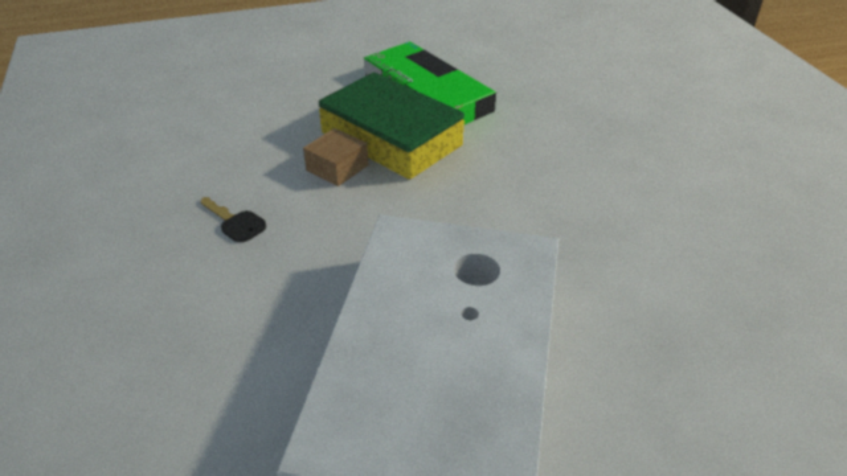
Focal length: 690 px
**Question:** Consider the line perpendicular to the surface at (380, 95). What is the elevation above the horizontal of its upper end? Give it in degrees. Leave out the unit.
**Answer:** 90

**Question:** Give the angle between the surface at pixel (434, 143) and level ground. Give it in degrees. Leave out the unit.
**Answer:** 89

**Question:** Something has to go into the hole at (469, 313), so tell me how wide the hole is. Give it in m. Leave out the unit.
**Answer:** 0.010

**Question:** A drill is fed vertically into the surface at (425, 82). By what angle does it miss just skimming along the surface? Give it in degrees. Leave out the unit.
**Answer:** 90

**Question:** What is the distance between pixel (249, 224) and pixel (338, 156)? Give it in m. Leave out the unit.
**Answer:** 0.082

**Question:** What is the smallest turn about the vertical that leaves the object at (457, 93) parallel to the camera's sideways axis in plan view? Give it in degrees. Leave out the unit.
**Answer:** 52

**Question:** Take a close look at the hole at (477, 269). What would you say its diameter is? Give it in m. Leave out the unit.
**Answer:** 0.027

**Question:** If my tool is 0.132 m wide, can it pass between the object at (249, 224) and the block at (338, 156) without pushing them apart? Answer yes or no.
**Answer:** no

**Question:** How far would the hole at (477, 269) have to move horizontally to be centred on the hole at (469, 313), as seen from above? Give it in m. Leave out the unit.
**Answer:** 0.034

